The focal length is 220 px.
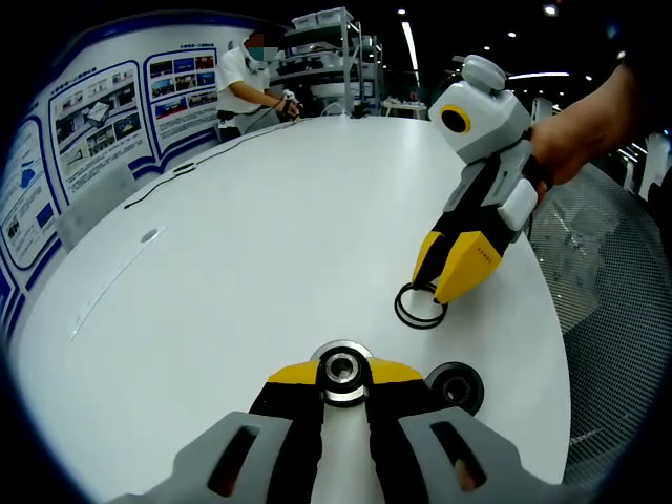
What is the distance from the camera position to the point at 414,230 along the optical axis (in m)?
0.252

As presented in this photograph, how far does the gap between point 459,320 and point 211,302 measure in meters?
0.221

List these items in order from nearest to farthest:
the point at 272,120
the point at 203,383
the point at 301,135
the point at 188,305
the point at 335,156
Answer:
the point at 203,383 < the point at 188,305 < the point at 335,156 < the point at 301,135 < the point at 272,120

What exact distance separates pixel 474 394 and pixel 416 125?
1.216 metres

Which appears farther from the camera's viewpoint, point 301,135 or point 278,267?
point 301,135

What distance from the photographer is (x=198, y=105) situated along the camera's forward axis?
1.569 m

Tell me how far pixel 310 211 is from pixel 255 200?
11.4 centimetres

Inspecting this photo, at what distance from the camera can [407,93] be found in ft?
12.445

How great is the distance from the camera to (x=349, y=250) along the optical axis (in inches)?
9.09

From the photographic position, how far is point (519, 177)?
101mm

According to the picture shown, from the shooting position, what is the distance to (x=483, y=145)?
13.4cm

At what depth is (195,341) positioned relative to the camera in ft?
0.498

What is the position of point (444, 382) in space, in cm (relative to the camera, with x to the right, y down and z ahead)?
(6.1, 7.4, 10.6)

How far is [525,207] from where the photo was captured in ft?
0.326

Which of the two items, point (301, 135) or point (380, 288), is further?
point (301, 135)

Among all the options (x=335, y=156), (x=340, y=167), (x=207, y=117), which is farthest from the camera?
(x=207, y=117)

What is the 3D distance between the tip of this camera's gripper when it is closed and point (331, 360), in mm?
12

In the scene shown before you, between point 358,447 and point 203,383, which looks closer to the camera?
point 358,447

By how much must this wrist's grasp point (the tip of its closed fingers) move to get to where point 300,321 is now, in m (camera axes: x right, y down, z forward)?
(-0.035, -0.008, 0.053)

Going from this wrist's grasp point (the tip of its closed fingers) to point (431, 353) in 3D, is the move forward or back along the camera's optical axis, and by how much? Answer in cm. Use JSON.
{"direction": "forward", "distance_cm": 2.5}

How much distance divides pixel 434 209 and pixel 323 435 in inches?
11.45

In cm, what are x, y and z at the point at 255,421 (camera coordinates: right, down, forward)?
(-2.6, 5.1, 5.2)

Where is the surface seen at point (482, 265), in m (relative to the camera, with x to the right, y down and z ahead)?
(0.084, 0.005, 0.113)

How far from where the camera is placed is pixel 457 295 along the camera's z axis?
121mm

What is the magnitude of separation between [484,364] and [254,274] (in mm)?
220

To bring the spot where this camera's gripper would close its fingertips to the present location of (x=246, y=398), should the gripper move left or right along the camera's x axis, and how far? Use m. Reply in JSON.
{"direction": "left", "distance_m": 0.068}

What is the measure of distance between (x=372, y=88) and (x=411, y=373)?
366.0cm
